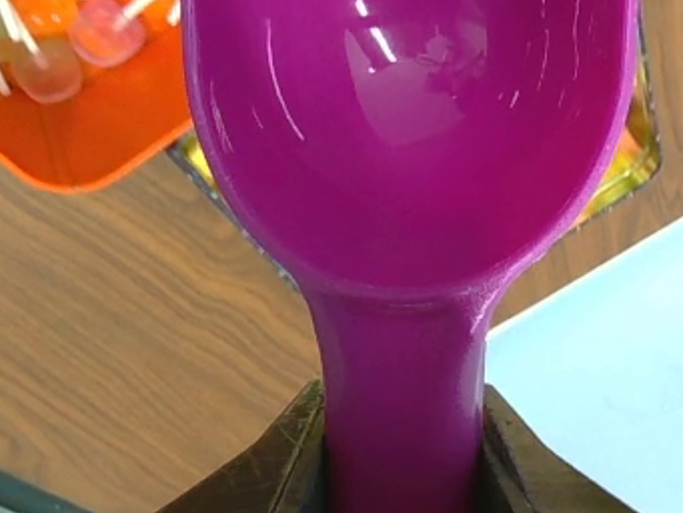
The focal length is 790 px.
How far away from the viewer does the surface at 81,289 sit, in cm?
35.5 cm
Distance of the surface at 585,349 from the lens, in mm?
541 mm
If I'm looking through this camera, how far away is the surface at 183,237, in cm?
35.8 cm
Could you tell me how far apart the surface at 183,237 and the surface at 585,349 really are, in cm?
31.2 cm
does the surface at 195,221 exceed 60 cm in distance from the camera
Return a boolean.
false
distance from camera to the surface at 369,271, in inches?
4.0 in
